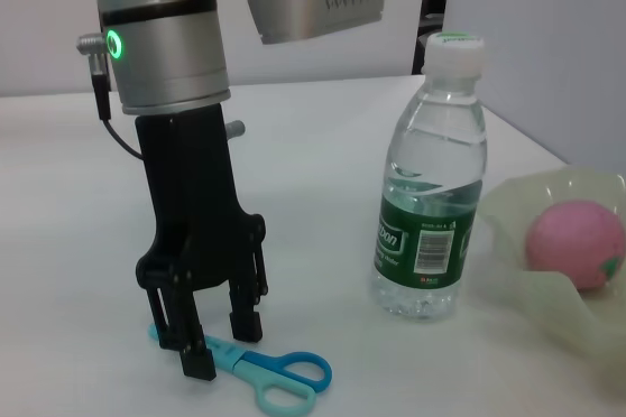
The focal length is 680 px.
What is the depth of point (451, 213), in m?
0.402
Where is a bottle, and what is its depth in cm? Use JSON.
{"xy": [434, 173], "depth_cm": 39.2}
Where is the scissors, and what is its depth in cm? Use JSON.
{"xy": [265, 372], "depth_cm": 39.7}
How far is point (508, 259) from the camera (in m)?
0.441
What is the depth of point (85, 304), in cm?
45.9
